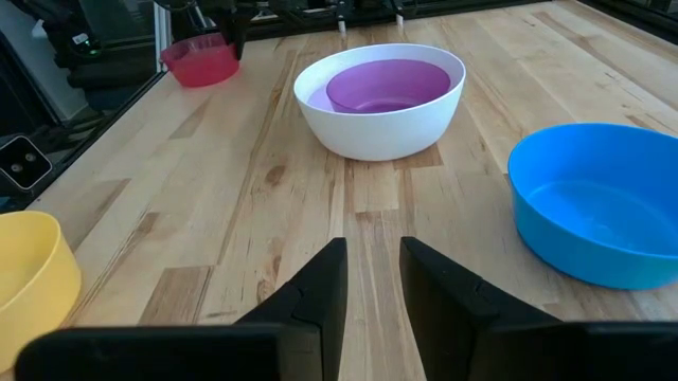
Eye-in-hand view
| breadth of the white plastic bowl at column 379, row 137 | 0.14 metres |
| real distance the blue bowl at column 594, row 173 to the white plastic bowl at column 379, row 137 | 0.17 metres |
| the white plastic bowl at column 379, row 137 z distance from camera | 0.30 metres |
